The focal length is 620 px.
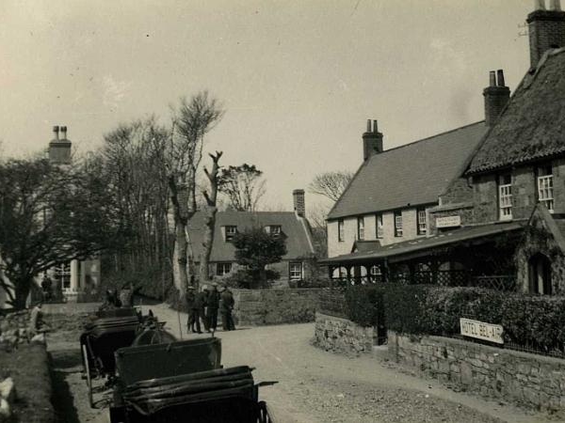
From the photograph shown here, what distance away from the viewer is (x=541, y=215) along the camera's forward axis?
1674cm

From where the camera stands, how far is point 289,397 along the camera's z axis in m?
13.5

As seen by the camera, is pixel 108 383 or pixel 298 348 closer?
pixel 108 383

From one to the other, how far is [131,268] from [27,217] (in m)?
29.1

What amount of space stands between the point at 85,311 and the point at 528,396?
19076mm

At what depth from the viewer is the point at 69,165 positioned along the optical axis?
929 inches

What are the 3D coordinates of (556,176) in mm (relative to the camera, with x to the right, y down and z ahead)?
(8684, -1121, 19510)

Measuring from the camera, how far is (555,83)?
22245 mm

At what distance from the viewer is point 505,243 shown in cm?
1982

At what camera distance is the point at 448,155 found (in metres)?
37.0

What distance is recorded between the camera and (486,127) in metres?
33.7

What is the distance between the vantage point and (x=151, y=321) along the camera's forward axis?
46.2 ft

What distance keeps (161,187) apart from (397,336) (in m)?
39.6

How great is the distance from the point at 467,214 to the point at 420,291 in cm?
879

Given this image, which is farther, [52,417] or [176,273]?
[176,273]

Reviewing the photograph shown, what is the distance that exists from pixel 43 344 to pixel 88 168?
25.5ft

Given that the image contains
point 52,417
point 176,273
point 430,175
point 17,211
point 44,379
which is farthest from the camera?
point 176,273

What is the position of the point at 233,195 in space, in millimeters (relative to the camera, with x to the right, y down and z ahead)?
(-5643, -1883, 71238)

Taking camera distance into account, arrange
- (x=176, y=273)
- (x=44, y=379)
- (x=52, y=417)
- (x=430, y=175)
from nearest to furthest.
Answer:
(x=52, y=417), (x=44, y=379), (x=430, y=175), (x=176, y=273)

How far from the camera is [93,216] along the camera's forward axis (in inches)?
871

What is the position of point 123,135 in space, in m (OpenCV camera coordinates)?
(-13.85, -6.62, 54.70)

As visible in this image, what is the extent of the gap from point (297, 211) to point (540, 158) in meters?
37.3

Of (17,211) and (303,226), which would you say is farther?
(303,226)
